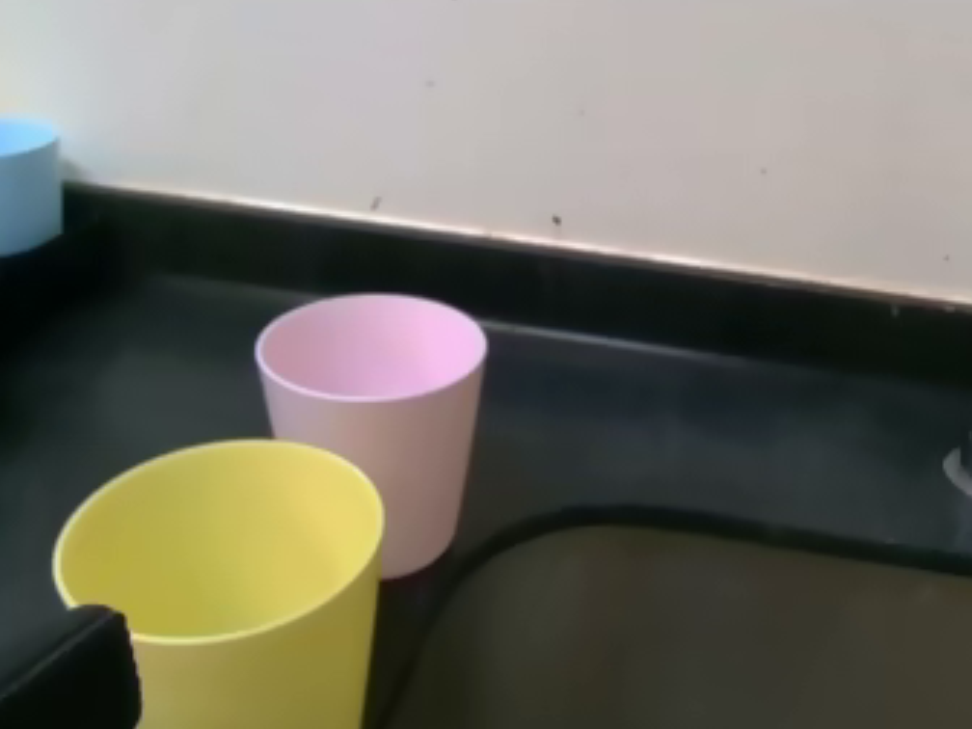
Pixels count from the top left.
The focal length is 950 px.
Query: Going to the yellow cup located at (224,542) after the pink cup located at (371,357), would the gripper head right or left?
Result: Left.
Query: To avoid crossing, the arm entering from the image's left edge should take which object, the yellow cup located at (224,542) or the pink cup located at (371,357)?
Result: The yellow cup.
